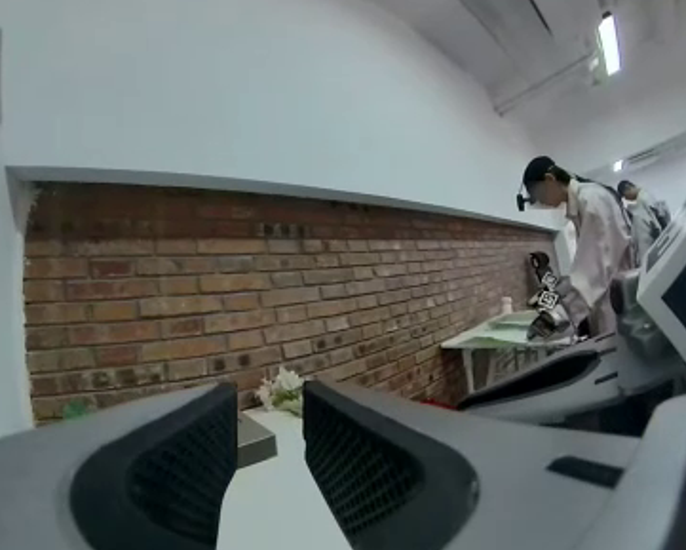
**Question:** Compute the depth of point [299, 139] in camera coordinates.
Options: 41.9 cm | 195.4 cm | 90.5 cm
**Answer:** 90.5 cm

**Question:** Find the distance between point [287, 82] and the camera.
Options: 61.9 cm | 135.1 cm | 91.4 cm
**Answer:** 91.4 cm

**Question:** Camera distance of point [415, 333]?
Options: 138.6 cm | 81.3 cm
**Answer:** 138.6 cm

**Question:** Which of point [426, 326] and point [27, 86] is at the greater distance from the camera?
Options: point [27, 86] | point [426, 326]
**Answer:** point [426, 326]

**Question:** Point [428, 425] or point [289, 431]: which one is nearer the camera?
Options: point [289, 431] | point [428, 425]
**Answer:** point [428, 425]

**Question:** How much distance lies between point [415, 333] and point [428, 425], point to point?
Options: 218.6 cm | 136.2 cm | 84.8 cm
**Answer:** 136.2 cm

